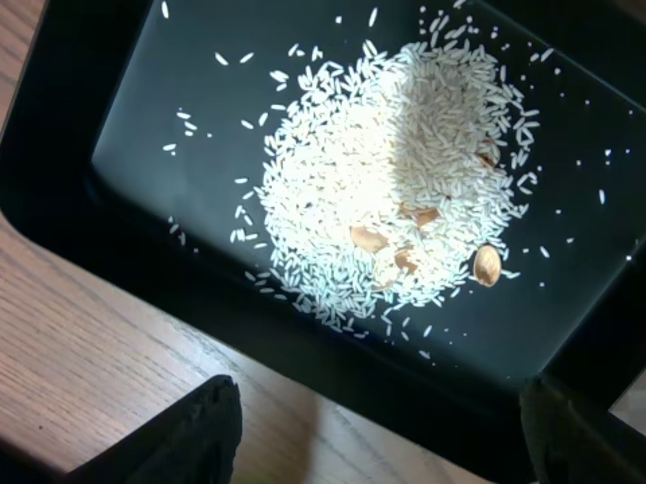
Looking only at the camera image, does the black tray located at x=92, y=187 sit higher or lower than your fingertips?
higher
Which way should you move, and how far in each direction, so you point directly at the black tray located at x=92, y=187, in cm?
left: 13.8 centimeters, up: 0.4 centimeters
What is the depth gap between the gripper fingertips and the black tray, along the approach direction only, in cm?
about 12.9 centimeters
